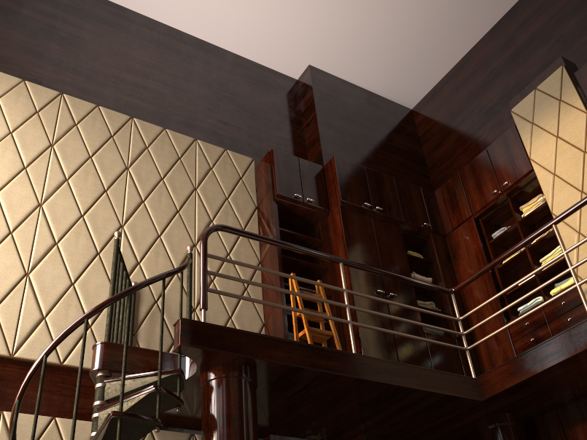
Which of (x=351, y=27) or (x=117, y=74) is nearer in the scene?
(x=117, y=74)

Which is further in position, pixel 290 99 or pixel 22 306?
pixel 290 99

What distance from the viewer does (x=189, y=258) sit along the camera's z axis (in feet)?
13.8

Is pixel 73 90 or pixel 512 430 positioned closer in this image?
pixel 512 430

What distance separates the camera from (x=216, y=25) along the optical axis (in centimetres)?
669

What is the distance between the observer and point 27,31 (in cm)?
552

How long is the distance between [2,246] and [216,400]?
1893mm

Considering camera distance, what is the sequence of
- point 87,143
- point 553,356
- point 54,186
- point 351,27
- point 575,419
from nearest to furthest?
point 553,356
point 575,419
point 54,186
point 87,143
point 351,27

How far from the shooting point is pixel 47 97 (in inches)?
204

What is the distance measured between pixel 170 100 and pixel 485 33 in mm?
3516

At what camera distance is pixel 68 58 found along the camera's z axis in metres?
5.61

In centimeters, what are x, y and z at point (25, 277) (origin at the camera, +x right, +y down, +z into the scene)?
(-177, 38, 424)

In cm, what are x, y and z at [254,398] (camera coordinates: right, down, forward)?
(-22, 99, 356)

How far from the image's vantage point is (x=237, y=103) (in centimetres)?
653

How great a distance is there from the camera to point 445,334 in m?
5.71

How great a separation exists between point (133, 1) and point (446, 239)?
3.85 meters

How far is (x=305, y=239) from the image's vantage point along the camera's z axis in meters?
5.60

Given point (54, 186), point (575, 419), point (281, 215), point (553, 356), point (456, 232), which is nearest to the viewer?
point (553, 356)

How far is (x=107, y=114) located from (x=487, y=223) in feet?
11.7

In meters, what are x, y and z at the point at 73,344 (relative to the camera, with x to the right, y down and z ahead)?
(-1.42, 0.80, 4.15)

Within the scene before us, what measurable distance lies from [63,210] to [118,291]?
0.95 m

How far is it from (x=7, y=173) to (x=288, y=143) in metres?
2.87

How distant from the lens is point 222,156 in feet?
19.4
